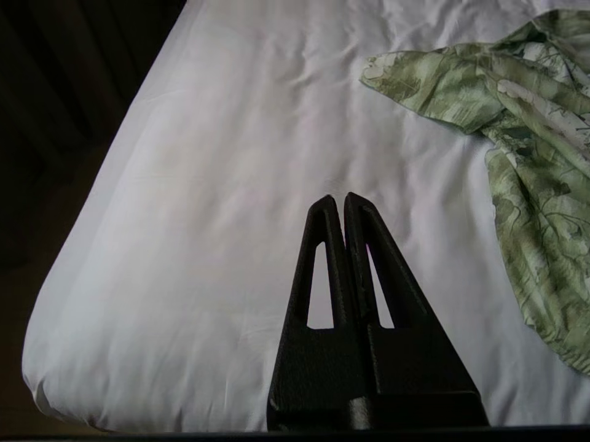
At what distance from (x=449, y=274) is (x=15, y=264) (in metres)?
1.408

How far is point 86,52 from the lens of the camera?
1.378 meters

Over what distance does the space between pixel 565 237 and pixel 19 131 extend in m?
1.464

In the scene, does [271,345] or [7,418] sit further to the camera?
[7,418]

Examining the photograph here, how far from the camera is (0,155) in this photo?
120.8cm

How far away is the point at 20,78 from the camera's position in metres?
1.281

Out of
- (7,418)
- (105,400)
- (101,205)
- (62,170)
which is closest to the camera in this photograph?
(105,400)

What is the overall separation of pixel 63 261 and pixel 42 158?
1197mm

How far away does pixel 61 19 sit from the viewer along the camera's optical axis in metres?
1.273

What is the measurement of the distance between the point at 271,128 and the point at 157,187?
0.503 feet

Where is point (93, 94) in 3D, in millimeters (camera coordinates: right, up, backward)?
(-764, 478, -1523)

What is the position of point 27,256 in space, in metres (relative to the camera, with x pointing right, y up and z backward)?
(-0.881, -0.119, -1.321)

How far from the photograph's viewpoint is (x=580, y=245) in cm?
32.4

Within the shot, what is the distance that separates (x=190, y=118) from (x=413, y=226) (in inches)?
11.73

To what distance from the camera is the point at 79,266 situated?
14.91 inches

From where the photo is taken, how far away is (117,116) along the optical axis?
5.254 feet

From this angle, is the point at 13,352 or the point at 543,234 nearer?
the point at 543,234

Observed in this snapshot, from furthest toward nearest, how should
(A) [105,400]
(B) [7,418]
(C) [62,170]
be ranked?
(C) [62,170], (B) [7,418], (A) [105,400]

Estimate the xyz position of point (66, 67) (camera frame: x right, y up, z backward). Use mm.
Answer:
(-809, 543, -1427)

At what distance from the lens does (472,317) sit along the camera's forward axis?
33.5cm

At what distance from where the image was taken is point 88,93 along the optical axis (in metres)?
1.514

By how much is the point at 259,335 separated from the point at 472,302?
0.610 ft

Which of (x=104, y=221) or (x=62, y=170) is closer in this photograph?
(x=104, y=221)
